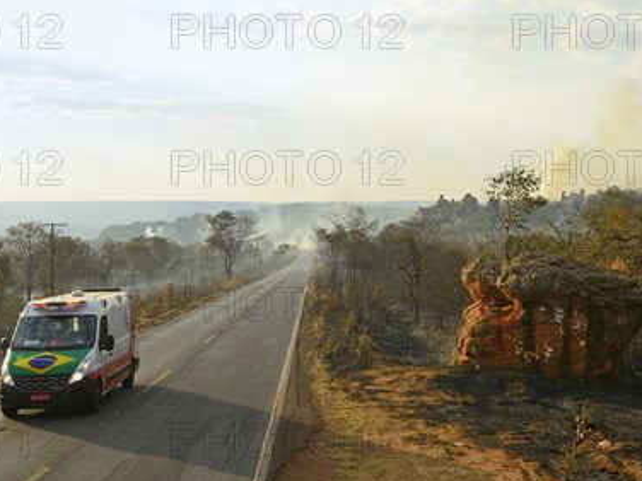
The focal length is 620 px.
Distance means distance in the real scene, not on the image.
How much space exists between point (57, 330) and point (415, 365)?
12.0 meters

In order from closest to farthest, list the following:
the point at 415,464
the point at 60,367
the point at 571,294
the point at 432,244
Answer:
the point at 415,464 → the point at 60,367 → the point at 571,294 → the point at 432,244

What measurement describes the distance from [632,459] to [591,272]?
7106 mm

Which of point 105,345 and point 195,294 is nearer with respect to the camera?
point 105,345

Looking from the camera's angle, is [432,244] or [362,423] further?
[432,244]

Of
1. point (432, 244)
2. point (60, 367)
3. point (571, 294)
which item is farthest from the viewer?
point (432, 244)

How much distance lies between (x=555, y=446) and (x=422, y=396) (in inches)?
181

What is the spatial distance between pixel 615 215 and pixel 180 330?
70.9ft

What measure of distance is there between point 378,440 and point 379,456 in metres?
0.96

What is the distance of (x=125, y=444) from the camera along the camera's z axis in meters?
12.5

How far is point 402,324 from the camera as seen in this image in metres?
37.7

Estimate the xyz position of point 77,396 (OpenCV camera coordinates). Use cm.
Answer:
(-537, 345, 1409)

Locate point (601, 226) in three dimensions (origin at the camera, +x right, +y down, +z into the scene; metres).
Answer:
(12.59, -0.65, 27.55)

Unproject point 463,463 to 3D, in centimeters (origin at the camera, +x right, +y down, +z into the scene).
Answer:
(255, 397, 1122)

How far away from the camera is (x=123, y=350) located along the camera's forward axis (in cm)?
1682

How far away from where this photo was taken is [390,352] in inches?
1094

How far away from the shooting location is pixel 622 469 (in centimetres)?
1049

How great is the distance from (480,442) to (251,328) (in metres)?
20.4

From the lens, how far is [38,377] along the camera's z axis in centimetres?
1394

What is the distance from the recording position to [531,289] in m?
16.9

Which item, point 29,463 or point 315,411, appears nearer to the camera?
point 29,463

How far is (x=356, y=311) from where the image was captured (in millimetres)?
38237

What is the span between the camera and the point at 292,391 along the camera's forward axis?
58.5 ft
